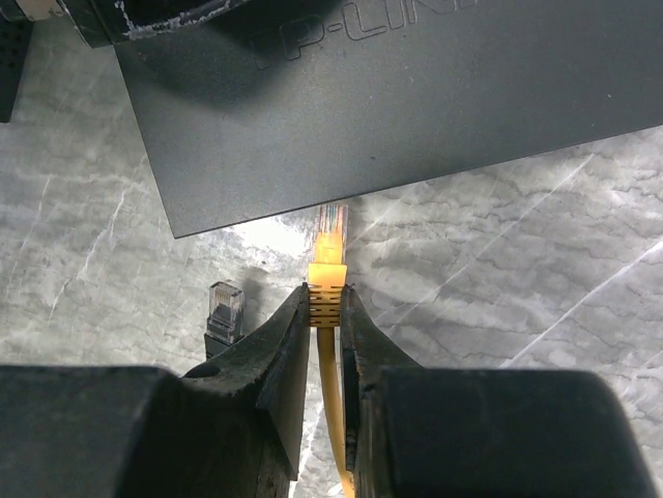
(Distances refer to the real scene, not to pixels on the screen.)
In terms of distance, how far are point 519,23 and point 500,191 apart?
53 millimetres

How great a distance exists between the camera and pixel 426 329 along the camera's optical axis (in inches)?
6.30

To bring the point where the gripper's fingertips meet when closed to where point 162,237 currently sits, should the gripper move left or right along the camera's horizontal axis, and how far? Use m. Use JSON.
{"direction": "left", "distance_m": 0.068}

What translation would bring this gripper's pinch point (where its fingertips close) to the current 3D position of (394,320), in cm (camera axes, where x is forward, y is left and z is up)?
(1.2, -2.7, -1.0)

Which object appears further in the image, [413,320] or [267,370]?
[413,320]

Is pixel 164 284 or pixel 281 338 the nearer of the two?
pixel 281 338

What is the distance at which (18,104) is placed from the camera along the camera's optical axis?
16.3cm

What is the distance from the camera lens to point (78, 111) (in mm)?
161

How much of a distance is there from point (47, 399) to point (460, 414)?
0.108ft

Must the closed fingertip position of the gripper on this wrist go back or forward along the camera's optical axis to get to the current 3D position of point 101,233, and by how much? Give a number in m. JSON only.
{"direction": "forward", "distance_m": 0.021}

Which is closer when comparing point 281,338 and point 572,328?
point 281,338

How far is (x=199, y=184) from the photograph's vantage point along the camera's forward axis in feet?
0.488

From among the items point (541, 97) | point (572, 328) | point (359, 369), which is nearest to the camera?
point (359, 369)

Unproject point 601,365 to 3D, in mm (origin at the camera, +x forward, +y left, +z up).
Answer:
(153, -100, -45)

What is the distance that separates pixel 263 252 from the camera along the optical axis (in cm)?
16.2

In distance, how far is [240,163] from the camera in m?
0.145

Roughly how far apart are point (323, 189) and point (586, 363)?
120 mm

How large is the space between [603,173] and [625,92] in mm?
28

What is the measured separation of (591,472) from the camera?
0.095 ft

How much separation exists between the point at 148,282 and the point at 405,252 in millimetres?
108

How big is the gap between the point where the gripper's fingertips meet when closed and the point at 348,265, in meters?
0.017

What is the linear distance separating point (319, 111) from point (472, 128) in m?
0.049

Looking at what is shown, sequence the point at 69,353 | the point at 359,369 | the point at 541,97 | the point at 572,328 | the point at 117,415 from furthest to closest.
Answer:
the point at 69,353
the point at 572,328
the point at 541,97
the point at 359,369
the point at 117,415

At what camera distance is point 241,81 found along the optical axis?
135mm

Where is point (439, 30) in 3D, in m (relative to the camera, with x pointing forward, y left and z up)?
(0.117, -0.029, 0.063)

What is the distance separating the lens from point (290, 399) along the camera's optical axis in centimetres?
9.2

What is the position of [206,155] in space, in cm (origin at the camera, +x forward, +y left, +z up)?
(14.4, 4.7, 3.3)
